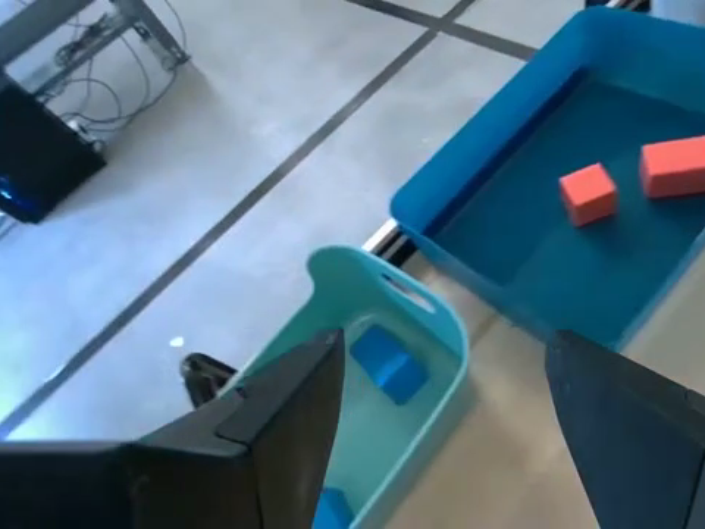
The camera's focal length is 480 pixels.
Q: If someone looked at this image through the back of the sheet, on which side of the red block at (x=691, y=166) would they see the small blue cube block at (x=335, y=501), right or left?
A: right
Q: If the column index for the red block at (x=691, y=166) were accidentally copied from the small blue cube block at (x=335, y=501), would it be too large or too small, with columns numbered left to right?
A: too small
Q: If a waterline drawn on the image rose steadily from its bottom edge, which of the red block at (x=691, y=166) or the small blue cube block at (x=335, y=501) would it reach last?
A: the red block
